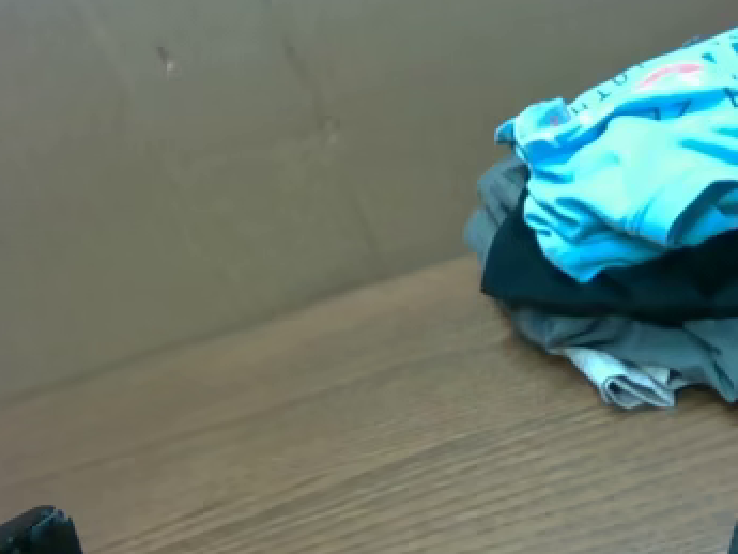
Query: does the spot at (431, 176) sit further than 1500 millimetres away from the lens
Reply YES or NO.
Result: NO
Query: Work out how far the spot at (339, 193) is from the spot at (315, 103). Measure in mm. No need to be exact.
Result: 83 millimetres
Query: Please compute the straight-line distance between the spot at (302, 131) and the spot at (341, 1). Measure in mm. No need to be exact.
Result: Straight line: 113 millimetres.
Query: the depth at the spot at (341, 1) (mm)? No need to be exact.
Result: Maybe 568 millimetres.
